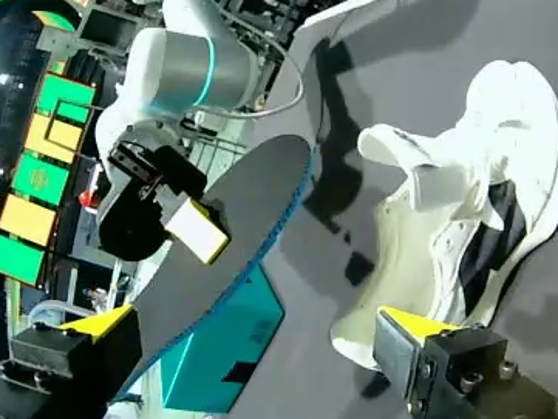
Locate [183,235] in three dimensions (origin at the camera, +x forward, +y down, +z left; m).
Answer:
(0.204, 0.017, 0.061)

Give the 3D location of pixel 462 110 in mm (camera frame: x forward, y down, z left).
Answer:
(319, -110, -210)

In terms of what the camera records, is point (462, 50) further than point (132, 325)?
Yes

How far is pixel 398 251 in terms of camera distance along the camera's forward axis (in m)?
0.245

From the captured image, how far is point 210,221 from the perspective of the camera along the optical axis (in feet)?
0.657

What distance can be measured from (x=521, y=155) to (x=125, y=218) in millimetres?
328

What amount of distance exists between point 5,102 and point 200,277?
6558mm

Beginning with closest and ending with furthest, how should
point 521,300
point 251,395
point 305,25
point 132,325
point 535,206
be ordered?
point 132,325
point 535,206
point 521,300
point 251,395
point 305,25

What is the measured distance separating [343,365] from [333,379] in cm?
2.8

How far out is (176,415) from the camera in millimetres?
3130

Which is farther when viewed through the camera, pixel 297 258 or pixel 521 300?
pixel 297 258

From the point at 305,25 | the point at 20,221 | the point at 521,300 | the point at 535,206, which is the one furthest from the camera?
the point at 20,221

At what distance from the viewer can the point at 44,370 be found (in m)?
0.054

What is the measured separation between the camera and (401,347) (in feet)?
0.288

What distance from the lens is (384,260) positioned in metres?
0.253

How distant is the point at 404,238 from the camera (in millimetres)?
241

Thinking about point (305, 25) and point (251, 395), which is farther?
point (305, 25)

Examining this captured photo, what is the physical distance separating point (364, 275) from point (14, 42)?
642.6cm

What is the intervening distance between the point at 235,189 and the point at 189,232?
0.046m

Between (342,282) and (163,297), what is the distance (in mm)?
279

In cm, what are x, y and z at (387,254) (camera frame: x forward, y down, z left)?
(25.0, 3.6, -8.6)

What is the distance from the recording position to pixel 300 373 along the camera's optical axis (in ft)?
1.460

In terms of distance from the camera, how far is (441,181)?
170 mm
